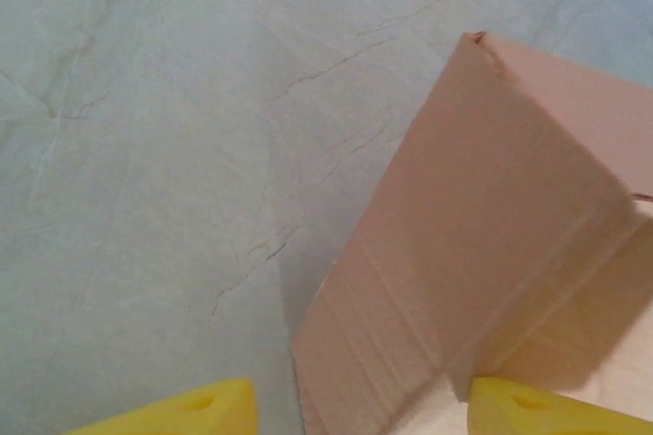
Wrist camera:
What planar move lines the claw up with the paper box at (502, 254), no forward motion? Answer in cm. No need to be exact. 2 right / 3 up
